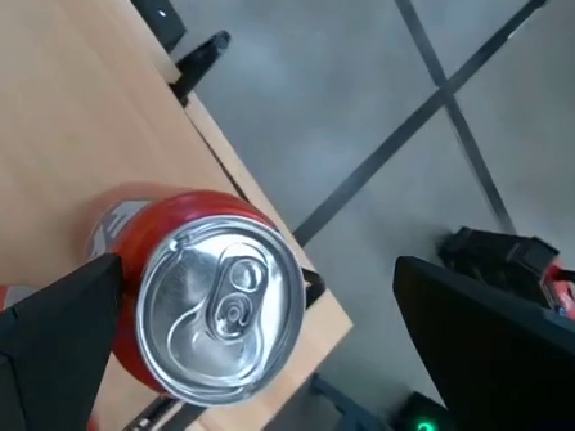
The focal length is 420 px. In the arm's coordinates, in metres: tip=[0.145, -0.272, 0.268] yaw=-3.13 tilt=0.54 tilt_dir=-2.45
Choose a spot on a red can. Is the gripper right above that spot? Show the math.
Red can: at (216, 304)
Spot straight below the gripper: (255, 264)
Gap right in the image ~ -0.012 m
Gap up in the image ~ -0.010 m
Image right, in the arm's axes = (cos(yaw), sin(yaw)) = (cos(-3.13), sin(-3.13)) = (-1.000, -0.012)
Image up, in the arm's axes = (-sin(yaw), cos(yaw)) = (0.012, -1.000)
Move = gap right * image right + gap up * image up = -0.012 * (-1.000, -0.012) + (-0.010) * (0.012, -1.000) = (0.012, 0.010) m
Target = tip + move = (0.145, -0.272) + (0.012, 0.010) = (0.157, -0.262) m
Length of the move = sqrt(0.012**2 + 0.010**2) = 0.016 m
Lined up (within 0.02 m)? 0.016 < 0.02, so yes
